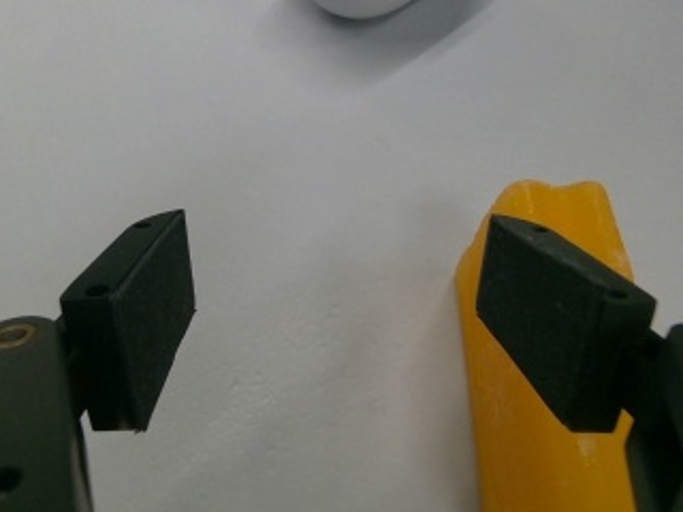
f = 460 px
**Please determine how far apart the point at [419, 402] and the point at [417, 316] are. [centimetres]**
3.4 centimetres.

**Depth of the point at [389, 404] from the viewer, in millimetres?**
176 millimetres.

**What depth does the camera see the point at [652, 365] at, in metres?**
0.074 metres.

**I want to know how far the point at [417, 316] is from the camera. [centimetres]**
19.2 centimetres.

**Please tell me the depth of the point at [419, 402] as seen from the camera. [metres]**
0.177 metres.

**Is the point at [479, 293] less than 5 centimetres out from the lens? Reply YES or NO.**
NO.

